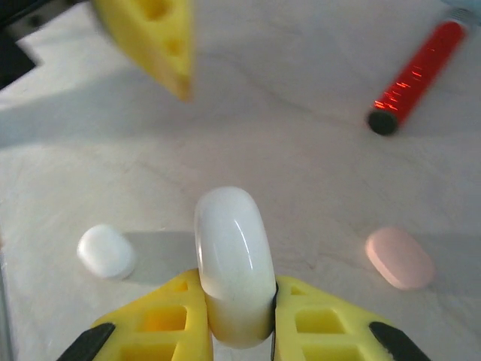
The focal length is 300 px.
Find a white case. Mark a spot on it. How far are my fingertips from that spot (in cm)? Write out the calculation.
Where the fingertips would meet: pixel (241, 293), depth ≈ 9.3 cm
White case: pixel (234, 255), depth ≈ 7.6 cm
Forward = object depth - fingertip depth = 7.6 - 9.3 = -1.7 cm
Right of the fingertips ≈ -0.2 cm
Down from the fingertips ≈ -1.6 cm
Total distance = sqrt(forward^2 + right^2 + down^2) = sqrt((-1.7)^2 + (-0.2)^2 + (-1.6)^2) = 2.3 cm
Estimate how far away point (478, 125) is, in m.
0.36
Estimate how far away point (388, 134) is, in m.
0.35
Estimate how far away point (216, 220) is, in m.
0.08
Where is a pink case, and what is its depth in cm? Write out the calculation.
Position in the image: (399, 258)
Edge pixels: (381, 274), (418, 243)
Apparent size = sqrt((418 - 381)^2 + (274 - 243)^2) = 48 px
Actual size ≈ 4.4 cm
Depth = focal length * actual size / apparent size = 300 * 4.4 / 48 = 27.5 cm
